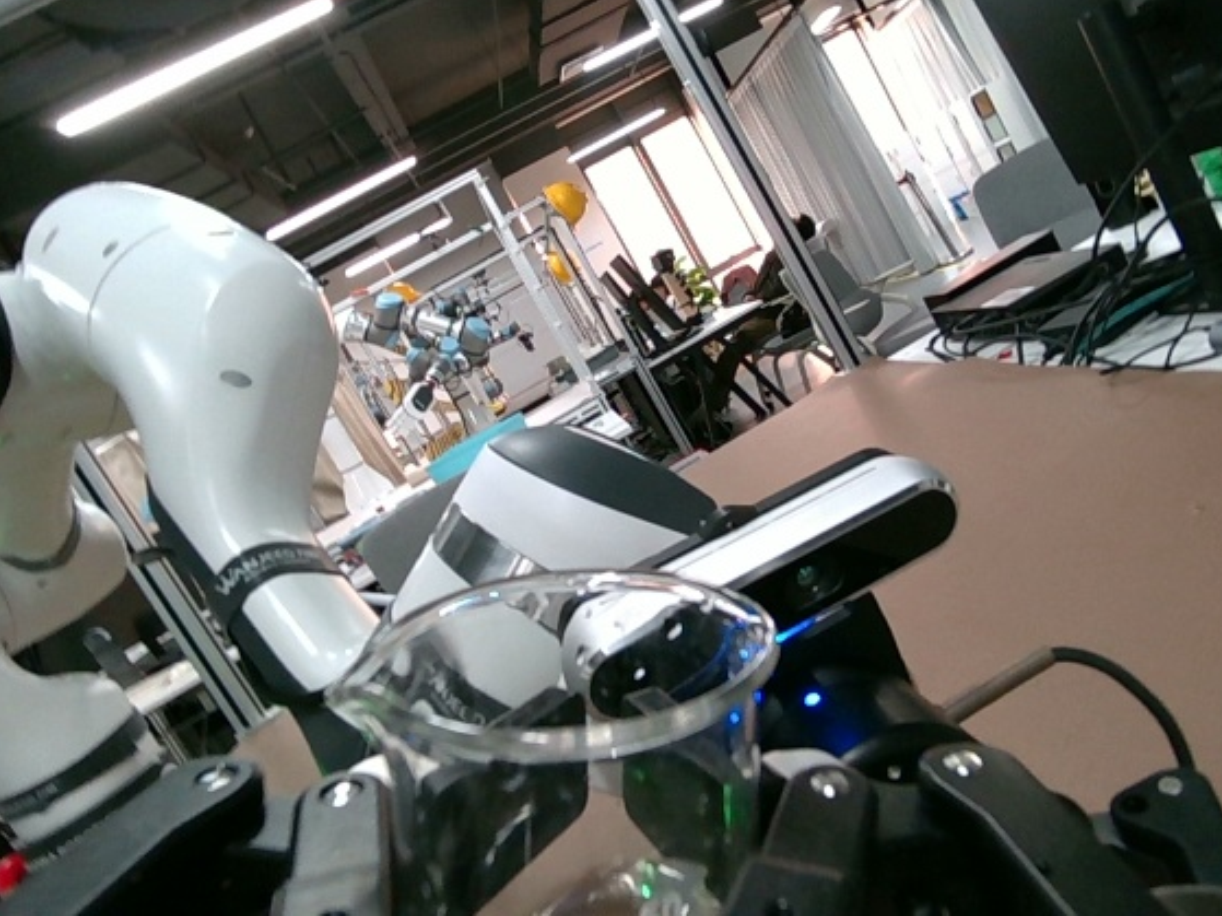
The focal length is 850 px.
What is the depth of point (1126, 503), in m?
0.594
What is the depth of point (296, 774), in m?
0.993
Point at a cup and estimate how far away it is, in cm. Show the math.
Pixel: (541, 757)
Edge pixels: (377, 744), (755, 744)
Span in pixels = 755 - 377 = 378 px
Real span ≈ 4.8 cm
Distance = focal length · real span / span in pixels = 850 · 4.8 / 378 = 10.8 cm
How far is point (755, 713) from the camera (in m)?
0.113
